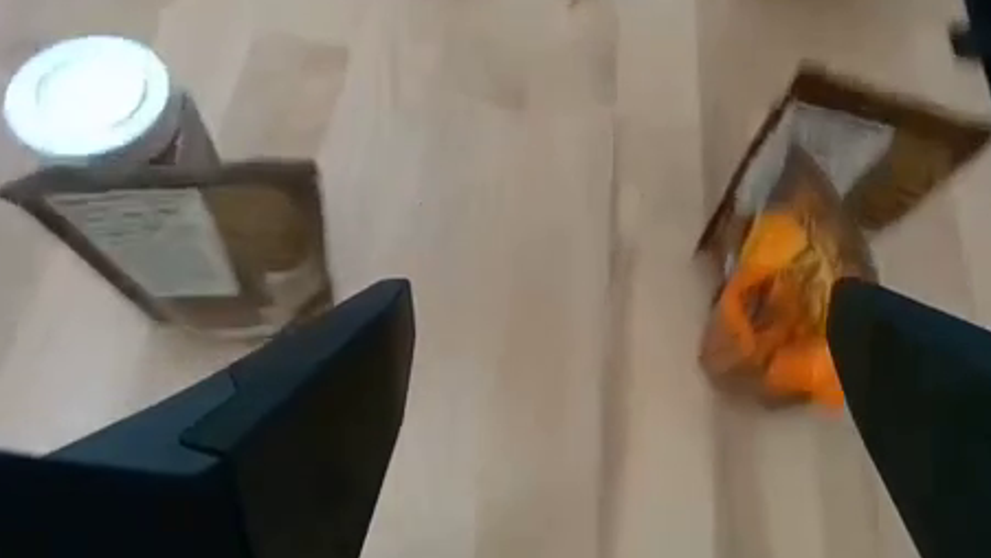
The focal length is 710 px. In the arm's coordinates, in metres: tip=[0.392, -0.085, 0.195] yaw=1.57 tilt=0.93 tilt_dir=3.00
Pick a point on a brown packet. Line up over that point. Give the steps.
Brown packet: pixel (176, 236)
Going straight down, the gripper lands at: (485, 517)
Error right in the picture ≈ -0.107 m
Error up in the picture ≈ 0.064 m
Picture right, in the arm's axes = (cos(yaw), sin(yaw)) = (cos(1.57), sin(1.57)) = (0.001, 1.000)
Picture up, in the arm's axes = (-sin(yaw), cos(yaw)) = (-1.000, 0.001)
Move = error right × picture right + error up × picture up = -0.107 × (0.001, 1.000) + 0.064 × (-1.000, 0.001) = (-0.064, -0.107) m
Target = tip + move = (0.392, -0.085) + (-0.064, -0.107) = (0.328, -0.192) m
Length of the move = √((-0.064)² + (-0.107)²) = 0.125 m
Lined up before moving (within 0.02 m)? 0.125 ≥ 0.02, so no
